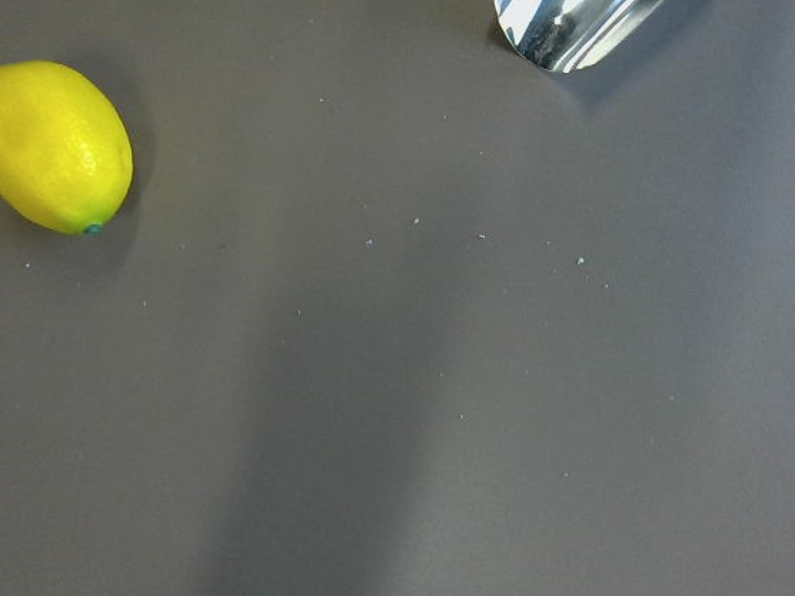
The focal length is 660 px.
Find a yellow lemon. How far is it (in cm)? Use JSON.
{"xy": [65, 145], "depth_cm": 30.3}
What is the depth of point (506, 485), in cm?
33.5
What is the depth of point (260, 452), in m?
0.34
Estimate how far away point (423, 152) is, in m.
0.35
